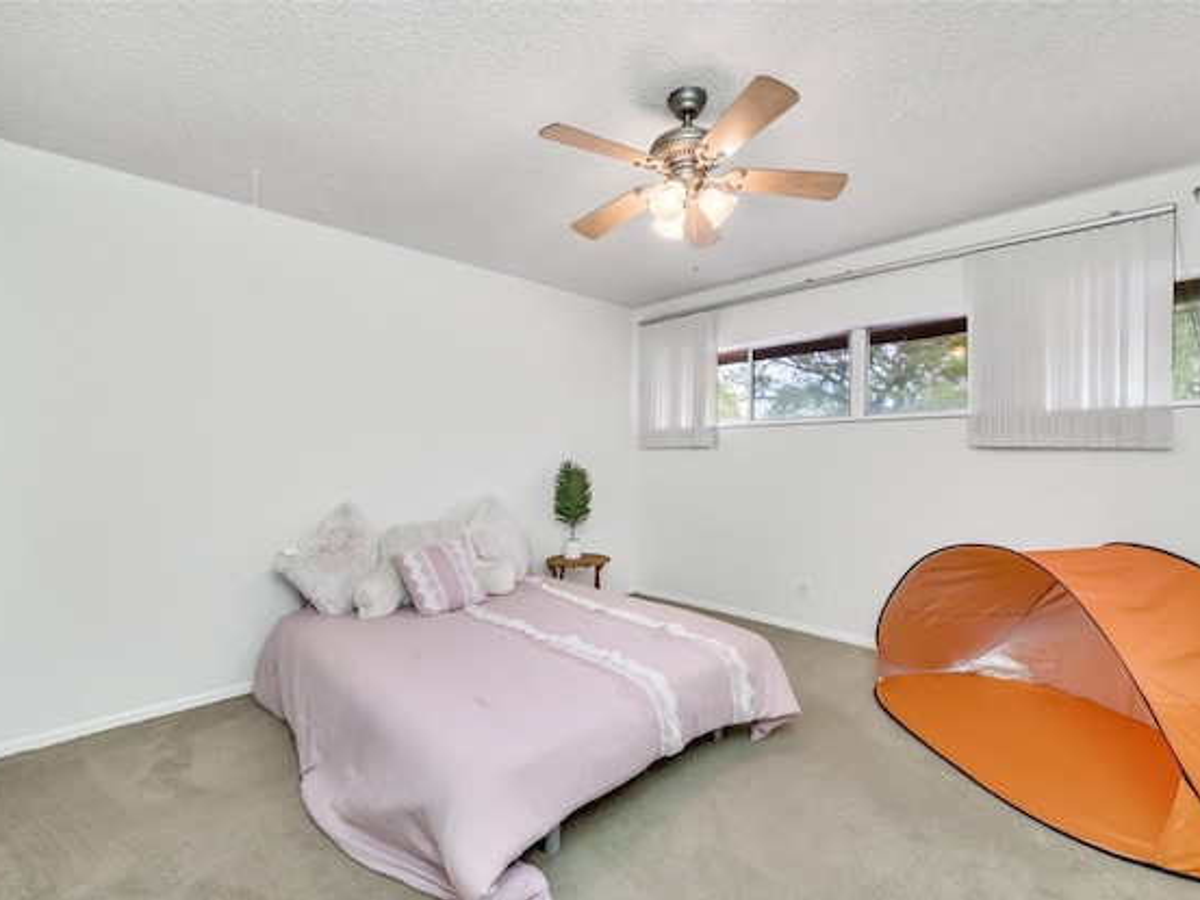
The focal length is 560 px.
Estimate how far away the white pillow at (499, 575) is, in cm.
324.4
